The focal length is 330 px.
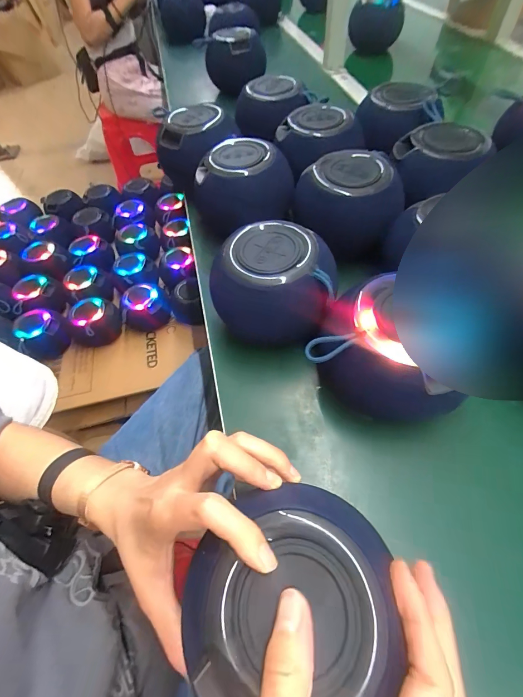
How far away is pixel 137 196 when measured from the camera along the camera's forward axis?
113.5 centimetres

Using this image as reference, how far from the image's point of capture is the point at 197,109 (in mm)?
493

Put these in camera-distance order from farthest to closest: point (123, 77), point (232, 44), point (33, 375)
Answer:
point (123, 77) > point (232, 44) > point (33, 375)

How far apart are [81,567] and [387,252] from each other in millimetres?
450

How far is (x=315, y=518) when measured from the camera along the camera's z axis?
0.194 m

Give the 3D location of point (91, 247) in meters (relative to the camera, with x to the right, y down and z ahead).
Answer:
(-0.504, -0.300, 0.952)

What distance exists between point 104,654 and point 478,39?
4.586 ft

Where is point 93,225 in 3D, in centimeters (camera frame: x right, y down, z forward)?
(-55.8, -41.1, 106.7)

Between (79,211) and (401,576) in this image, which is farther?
(79,211)

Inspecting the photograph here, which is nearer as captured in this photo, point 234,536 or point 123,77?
point 234,536

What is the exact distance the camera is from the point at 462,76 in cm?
88.5

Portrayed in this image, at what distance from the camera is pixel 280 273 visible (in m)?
0.297

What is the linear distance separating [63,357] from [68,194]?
0.695 metres

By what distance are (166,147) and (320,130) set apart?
0.224 metres

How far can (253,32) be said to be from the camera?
0.701 m

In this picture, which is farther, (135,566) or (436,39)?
(436,39)

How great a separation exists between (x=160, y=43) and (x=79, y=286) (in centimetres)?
82.9

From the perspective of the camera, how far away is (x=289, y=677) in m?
0.146

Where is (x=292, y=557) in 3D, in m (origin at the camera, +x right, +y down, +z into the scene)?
(0.017, 0.115, 0.182)

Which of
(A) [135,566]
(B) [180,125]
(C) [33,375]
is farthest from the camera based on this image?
(C) [33,375]

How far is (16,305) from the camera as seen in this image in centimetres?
86.0

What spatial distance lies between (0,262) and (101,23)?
3.269 ft

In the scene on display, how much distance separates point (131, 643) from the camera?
32.0cm
